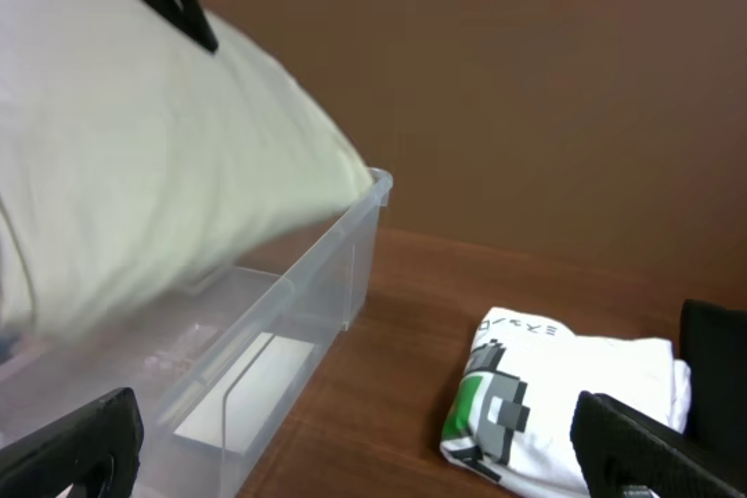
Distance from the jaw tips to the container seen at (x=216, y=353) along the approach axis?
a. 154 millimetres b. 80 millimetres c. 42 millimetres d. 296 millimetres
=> b.
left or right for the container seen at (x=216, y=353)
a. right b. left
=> b.
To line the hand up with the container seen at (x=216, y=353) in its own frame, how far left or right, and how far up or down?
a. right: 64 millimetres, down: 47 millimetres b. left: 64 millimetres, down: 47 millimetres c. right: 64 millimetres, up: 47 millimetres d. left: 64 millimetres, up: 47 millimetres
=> b.
